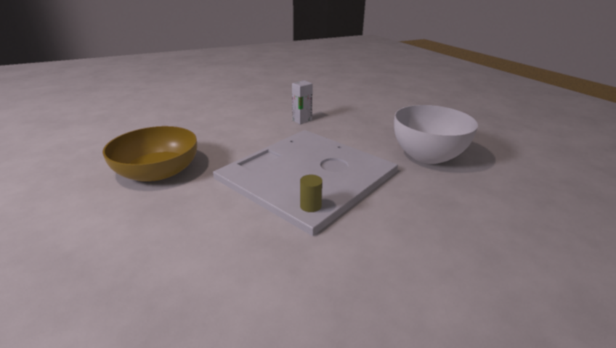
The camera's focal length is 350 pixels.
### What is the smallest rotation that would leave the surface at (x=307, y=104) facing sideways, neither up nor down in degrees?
approximately 0 degrees

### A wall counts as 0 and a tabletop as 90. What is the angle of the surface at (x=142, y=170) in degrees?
approximately 8 degrees

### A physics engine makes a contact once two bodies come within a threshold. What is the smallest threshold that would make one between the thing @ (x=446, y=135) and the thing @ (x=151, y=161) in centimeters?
approximately 26.1 centimetres

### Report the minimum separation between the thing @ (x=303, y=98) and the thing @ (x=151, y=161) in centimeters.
approximately 18.2 centimetres

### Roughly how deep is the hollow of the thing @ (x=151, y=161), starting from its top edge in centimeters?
approximately 3.1 centimetres

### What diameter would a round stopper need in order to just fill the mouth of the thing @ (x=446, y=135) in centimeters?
approximately 10.3 centimetres

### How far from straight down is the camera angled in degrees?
approximately 59 degrees

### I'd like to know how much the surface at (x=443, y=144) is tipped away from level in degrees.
approximately 83 degrees

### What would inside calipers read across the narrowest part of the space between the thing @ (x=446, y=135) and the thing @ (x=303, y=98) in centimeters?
approximately 15.1 centimetres

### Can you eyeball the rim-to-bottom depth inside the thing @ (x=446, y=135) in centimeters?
approximately 5.4 centimetres

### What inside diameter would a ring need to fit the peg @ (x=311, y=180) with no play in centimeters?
approximately 2.3 centimetres

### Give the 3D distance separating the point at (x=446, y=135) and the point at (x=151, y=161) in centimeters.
approximately 37.7 centimetres

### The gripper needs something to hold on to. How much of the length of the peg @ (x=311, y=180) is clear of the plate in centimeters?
approximately 3.2 centimetres

